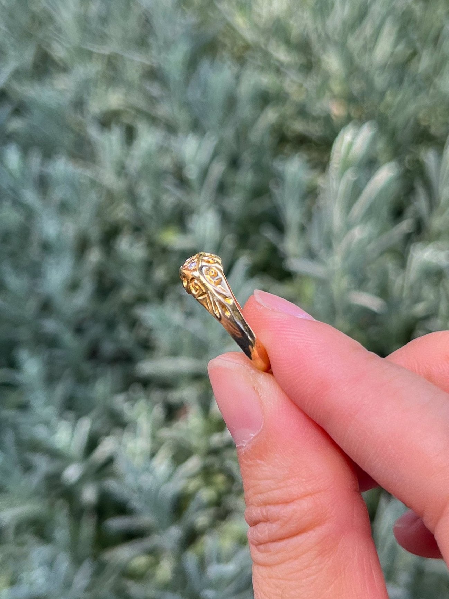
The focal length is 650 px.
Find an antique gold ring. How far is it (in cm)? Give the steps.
Location: (222, 303)
Edge pixels: (190, 257), (267, 370)
Span in pixels = √((267 − 190)² + (370 − 257)²) = 137 px
Physical span ≈ 2.0 cm
Depth = focal length × physical span / span in pixels = 650 × 2.0 / 137 = 9.5 cm
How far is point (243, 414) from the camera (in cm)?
9.3
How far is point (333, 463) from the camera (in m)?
0.090
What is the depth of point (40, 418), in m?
0.139
